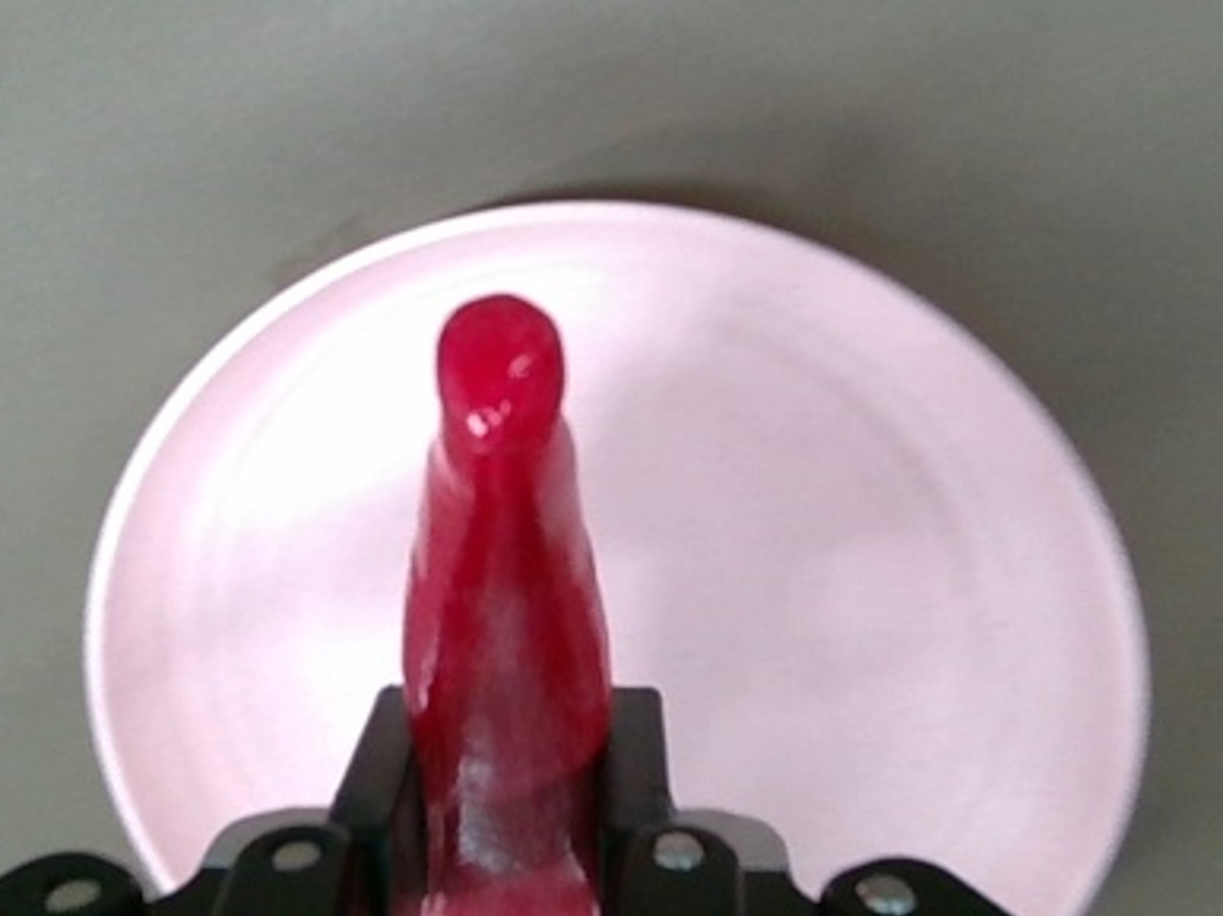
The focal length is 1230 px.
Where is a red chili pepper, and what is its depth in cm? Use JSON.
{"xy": [508, 660], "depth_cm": 13.0}
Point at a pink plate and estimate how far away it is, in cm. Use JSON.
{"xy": [860, 559], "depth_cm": 23.9}
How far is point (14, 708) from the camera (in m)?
0.271
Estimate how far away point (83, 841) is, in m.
0.279
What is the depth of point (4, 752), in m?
0.274
